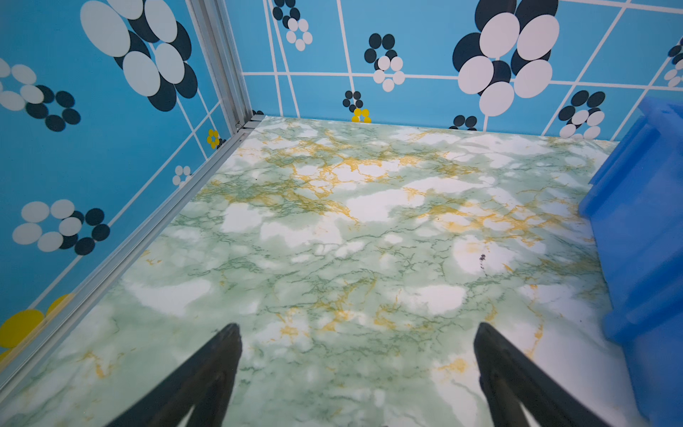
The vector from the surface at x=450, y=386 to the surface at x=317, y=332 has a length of 9.8 centimetres.
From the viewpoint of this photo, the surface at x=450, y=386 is 15.9 centimetres away.
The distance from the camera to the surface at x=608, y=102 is 39.6 centimetres.
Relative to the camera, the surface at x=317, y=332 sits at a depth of 18.3 centimetres.
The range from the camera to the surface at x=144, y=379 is 16.2 centimetres.
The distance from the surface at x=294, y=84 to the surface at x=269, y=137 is 10.9 centimetres.
